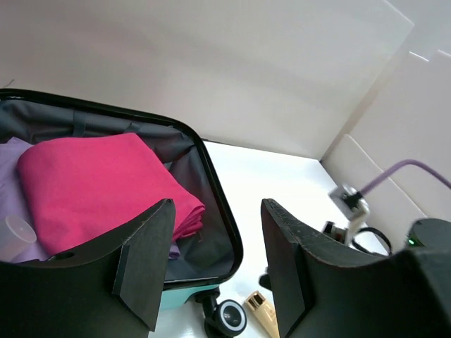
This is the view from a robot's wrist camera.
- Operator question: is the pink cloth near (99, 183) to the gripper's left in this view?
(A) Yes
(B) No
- (A)
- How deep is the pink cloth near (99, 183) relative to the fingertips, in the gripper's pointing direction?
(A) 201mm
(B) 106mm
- (A)
